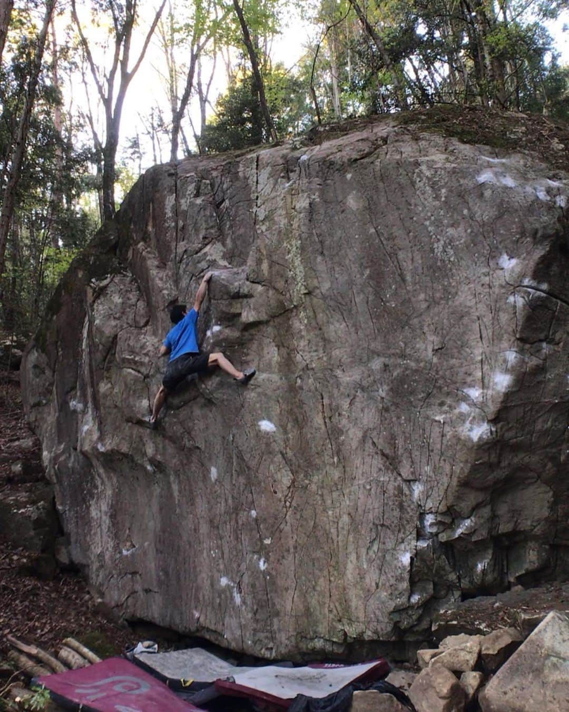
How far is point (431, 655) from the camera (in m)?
4.898
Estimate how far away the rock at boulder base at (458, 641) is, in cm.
476.6
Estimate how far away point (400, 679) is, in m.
5.293
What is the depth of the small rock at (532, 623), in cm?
461.3
